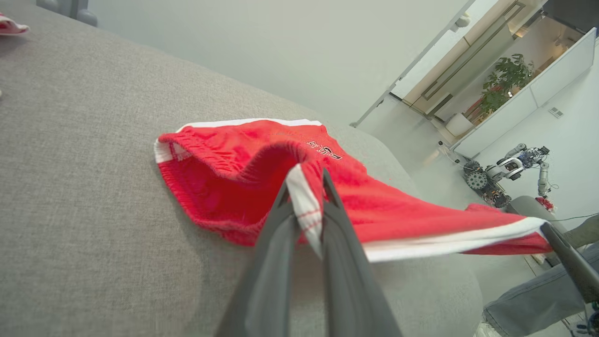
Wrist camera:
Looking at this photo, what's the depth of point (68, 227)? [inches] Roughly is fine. 5 in.
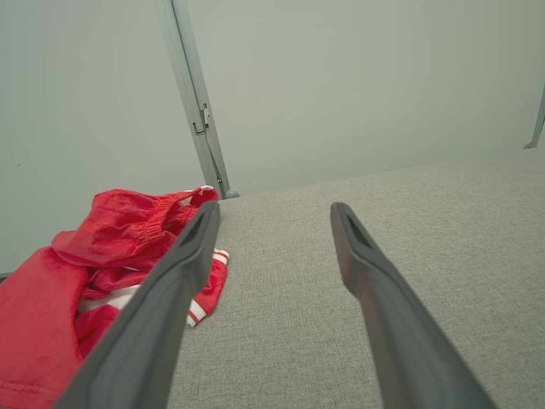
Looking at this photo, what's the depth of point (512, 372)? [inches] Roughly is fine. 7 in.
